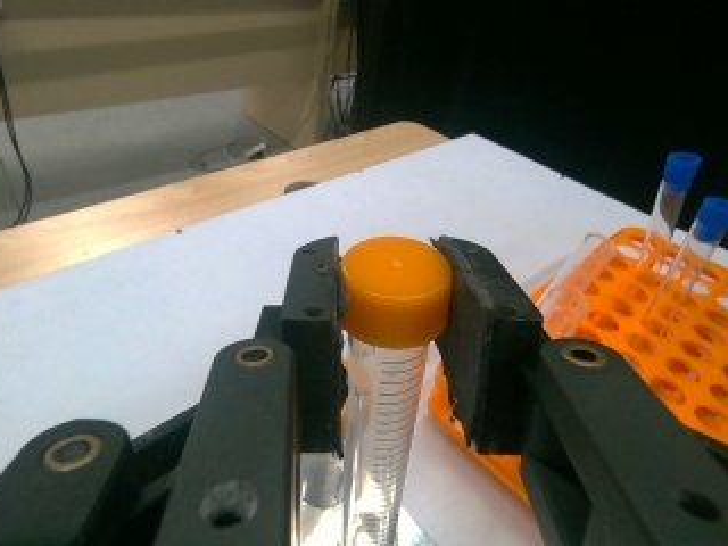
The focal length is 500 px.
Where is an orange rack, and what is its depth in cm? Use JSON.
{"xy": [713, 353], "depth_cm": 27.3}
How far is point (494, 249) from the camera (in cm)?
41.9
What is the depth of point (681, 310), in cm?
29.9
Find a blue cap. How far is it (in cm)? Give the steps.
Position in the image: (720, 212)
Edge pixels: (704, 242), (725, 199)
Apparent span = sqrt((725 - 704)**2 + (242 - 199)**2) = 48 px
Real span ~ 2.2 cm
Depth = focal length * real span / apparent span = 500 * 2.2 / 48 = 22.9 cm
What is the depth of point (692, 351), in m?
0.279
